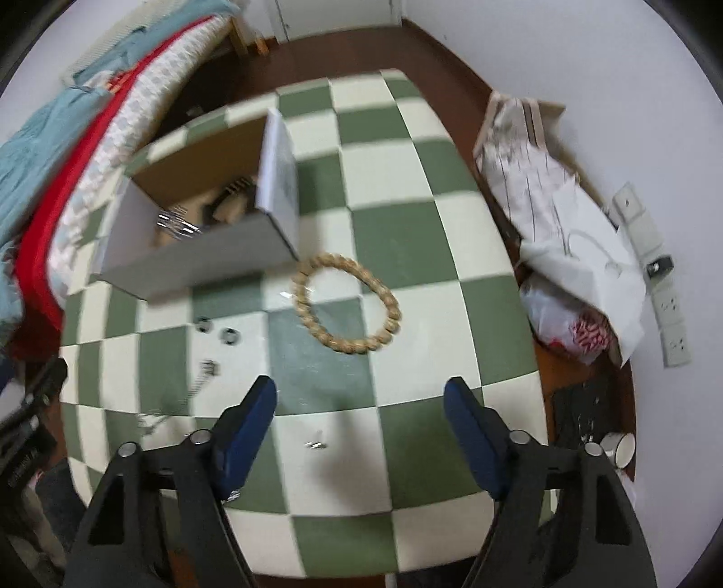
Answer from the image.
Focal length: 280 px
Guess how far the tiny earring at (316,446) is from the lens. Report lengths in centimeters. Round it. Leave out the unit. 18
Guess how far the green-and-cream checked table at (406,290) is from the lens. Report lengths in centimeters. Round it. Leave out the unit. 20
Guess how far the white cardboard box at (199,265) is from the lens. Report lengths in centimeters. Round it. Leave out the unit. 19
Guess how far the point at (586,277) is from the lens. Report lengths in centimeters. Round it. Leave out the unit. 39
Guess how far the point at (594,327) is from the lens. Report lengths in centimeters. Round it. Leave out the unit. 41
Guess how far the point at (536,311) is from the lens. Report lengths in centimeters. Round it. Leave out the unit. 55
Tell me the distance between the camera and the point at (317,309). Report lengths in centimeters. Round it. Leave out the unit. 21
